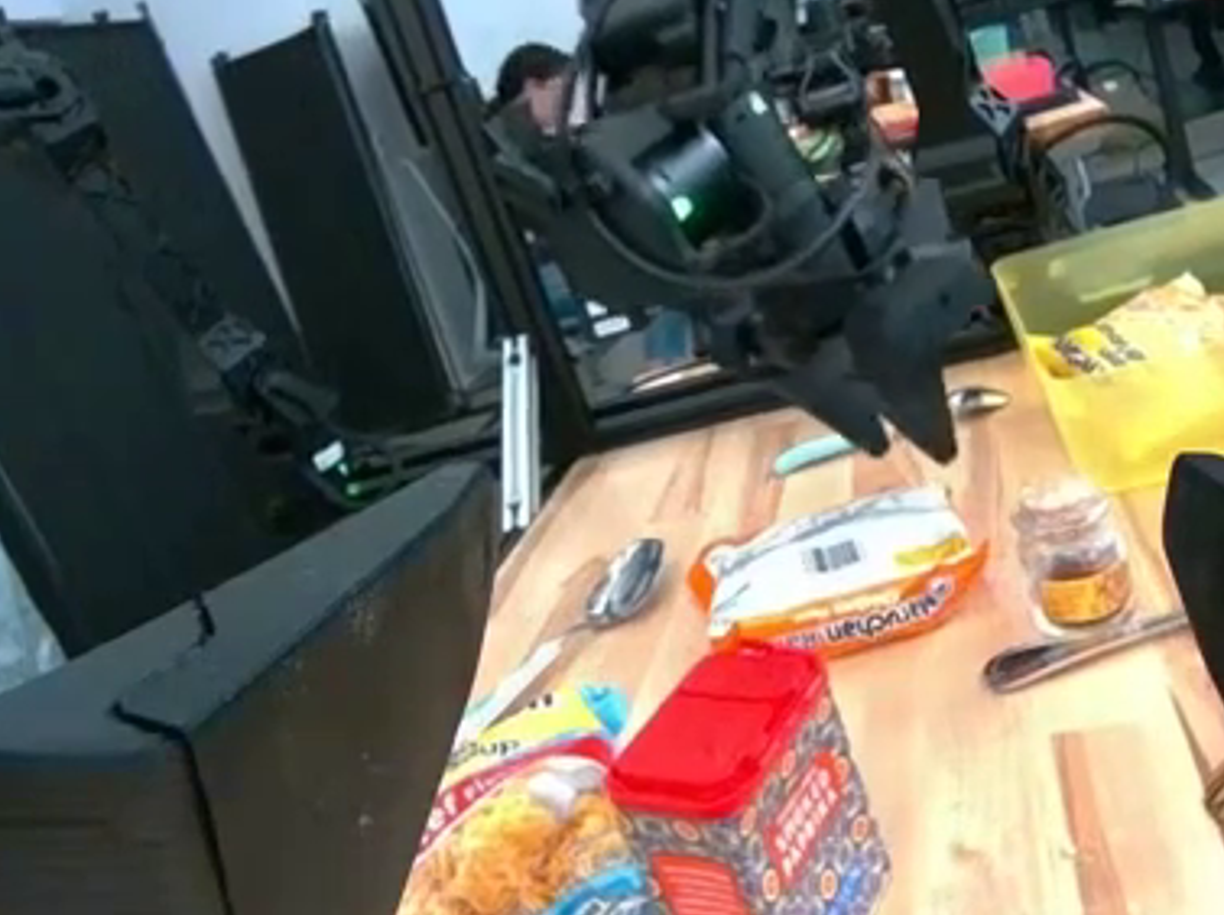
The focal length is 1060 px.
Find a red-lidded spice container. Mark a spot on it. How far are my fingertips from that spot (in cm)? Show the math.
Where the fingertips would meet: at (862, 518), depth ≈ 10.9 cm
Red-lidded spice container: at (738, 786), depth ≈ 27.8 cm
Ahead = object depth − fingertip depth = 27.8 − 10.9 = 16.9 cm
Right of the fingertips ≈ -1.6 cm
Down from the fingertips ≈ 10.0 cm
Distance = √(ahead² + right² + down²) = √(16.9² + (-1.6)² + 10.0²) = 19.7 cm
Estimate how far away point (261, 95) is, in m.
3.538
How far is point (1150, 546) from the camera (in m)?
0.465
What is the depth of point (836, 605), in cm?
46.6
